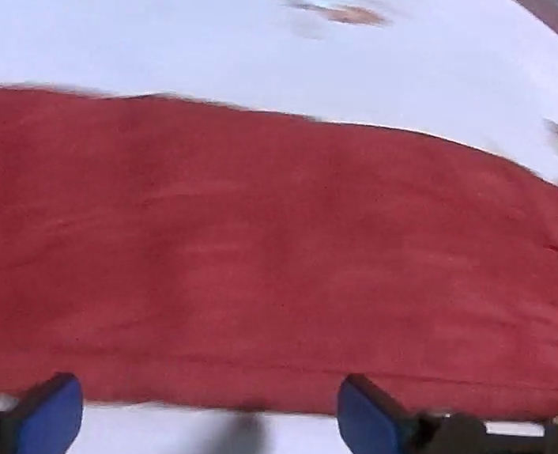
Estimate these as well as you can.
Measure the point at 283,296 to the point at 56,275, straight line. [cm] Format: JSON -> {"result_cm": 8.0}
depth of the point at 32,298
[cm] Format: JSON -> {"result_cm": 17.4}
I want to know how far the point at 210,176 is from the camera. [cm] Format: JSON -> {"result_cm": 23.2}
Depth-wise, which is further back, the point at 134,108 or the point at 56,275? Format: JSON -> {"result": "point at 134,108"}
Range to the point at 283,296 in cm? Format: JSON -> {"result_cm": 21.1}
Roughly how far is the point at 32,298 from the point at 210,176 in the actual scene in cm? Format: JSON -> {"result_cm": 8.8}
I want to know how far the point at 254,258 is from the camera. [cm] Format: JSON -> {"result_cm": 21.6}
